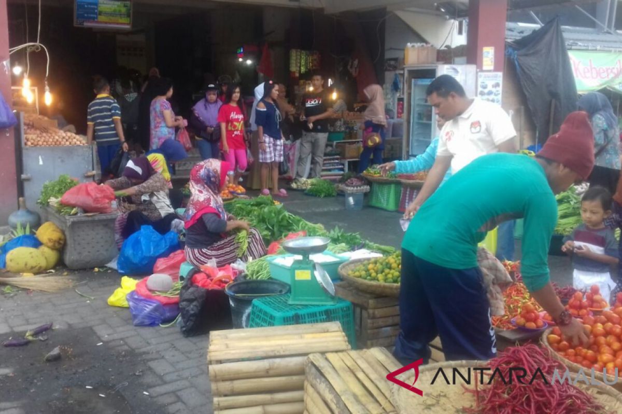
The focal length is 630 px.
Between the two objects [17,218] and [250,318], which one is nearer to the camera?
[250,318]

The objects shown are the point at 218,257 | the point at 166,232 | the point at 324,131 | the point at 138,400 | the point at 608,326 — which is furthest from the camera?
the point at 324,131

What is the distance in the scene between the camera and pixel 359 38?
46.4 ft

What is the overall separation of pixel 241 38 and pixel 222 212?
390 inches

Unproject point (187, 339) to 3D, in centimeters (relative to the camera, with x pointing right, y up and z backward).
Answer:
(-101, -109, -521)

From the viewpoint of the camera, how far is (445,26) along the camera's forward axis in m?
13.7

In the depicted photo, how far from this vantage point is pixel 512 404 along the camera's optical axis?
2.08 m

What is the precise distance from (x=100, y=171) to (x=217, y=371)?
749cm

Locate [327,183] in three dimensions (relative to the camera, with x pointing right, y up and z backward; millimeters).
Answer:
(298, 421, -11586)

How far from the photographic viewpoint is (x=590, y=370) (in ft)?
9.75

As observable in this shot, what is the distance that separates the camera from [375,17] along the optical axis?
1392 cm

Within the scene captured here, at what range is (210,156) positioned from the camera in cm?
1110

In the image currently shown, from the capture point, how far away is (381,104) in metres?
11.9

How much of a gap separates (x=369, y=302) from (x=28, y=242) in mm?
4497

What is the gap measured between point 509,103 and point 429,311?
33.6 feet

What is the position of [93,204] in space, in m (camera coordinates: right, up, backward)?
(-2.38, 0.03, -6.94)

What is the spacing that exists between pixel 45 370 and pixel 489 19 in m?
9.04

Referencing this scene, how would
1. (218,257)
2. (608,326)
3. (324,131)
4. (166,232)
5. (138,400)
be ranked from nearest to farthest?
(608,326)
(138,400)
(218,257)
(166,232)
(324,131)

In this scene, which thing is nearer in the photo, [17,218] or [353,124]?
[17,218]

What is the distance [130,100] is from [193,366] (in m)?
9.15

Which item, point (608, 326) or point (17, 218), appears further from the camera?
point (17, 218)

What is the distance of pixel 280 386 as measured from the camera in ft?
10.4

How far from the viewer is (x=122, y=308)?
5.99 metres
